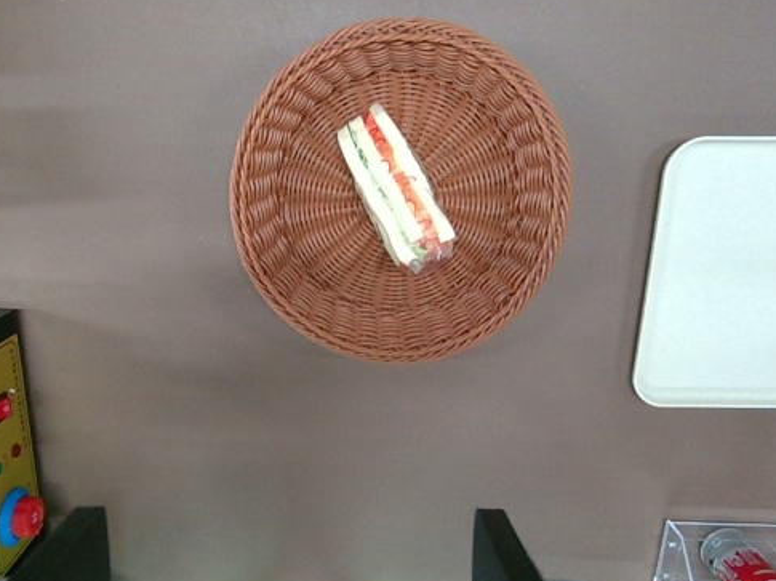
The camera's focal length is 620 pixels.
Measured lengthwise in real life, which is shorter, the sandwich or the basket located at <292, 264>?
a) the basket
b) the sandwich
b) the sandwich
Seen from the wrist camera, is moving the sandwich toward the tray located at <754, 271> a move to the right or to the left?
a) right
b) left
a) right
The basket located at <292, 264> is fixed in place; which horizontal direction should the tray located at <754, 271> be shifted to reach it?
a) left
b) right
a) left
